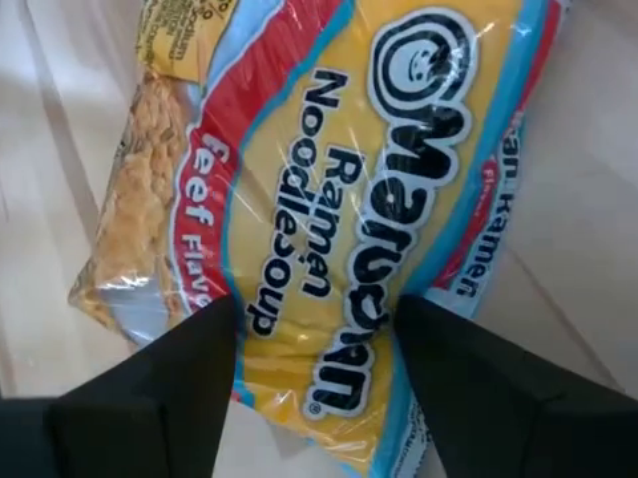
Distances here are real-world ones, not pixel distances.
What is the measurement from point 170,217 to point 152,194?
0.01 meters

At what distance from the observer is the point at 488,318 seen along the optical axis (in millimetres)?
97

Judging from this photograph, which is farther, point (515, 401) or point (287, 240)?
point (287, 240)

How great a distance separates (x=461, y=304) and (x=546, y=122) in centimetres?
4.3

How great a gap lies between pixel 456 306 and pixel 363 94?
0.05 meters

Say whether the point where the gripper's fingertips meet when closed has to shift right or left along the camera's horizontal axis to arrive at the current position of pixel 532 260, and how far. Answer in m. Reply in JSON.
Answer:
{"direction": "right", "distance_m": 0.044}

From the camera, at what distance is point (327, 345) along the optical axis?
103 mm

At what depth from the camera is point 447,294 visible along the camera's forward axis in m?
0.10

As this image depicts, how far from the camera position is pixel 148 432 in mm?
52

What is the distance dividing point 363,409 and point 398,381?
11mm

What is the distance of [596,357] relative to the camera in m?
0.09

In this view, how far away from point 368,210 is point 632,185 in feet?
0.16

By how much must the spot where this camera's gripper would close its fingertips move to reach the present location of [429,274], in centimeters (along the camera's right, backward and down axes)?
(2.5, 0.8, -1.1)

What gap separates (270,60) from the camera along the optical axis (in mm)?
103

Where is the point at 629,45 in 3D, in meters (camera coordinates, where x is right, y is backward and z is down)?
(0.058, -0.086, -0.037)

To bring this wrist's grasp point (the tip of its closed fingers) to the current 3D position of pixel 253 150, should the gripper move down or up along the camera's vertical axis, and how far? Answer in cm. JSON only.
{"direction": "up", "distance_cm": 4.1}

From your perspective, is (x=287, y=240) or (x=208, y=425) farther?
(x=287, y=240)

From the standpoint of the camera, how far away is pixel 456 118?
0.305 feet

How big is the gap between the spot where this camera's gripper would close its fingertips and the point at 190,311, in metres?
0.04

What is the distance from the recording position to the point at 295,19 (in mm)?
100

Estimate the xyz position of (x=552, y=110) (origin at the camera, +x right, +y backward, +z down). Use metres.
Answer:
(0.047, -0.092, -0.026)

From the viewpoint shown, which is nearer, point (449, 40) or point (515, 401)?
point (515, 401)

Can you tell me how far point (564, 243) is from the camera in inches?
3.53

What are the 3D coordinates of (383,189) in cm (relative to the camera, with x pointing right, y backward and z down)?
(1.4, -9.6, -1.1)

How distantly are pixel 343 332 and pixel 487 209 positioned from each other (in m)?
0.04
